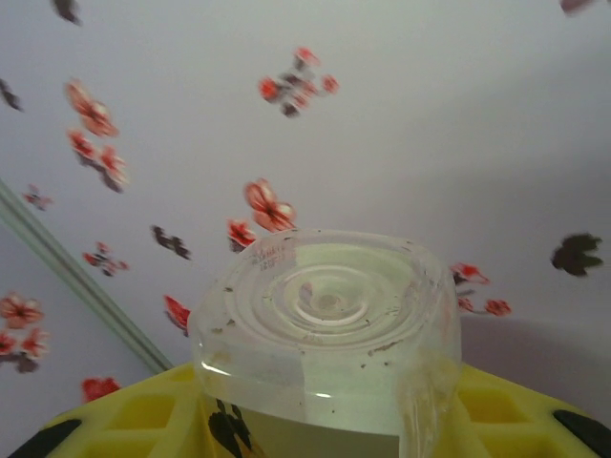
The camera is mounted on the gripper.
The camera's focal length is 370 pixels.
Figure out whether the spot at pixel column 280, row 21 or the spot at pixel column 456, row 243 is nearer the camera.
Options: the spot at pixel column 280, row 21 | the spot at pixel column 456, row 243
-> the spot at pixel column 280, row 21
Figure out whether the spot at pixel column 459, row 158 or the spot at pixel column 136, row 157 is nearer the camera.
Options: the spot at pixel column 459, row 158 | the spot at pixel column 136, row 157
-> the spot at pixel column 459, row 158
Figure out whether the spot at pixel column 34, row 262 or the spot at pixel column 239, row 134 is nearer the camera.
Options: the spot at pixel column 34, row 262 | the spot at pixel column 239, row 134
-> the spot at pixel column 239, row 134
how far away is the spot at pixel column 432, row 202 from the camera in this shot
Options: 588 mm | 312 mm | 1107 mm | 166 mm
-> 312 mm
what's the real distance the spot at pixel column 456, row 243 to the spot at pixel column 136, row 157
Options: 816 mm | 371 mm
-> 371 mm
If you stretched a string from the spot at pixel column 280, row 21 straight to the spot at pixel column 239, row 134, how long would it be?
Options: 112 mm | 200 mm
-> 112 mm
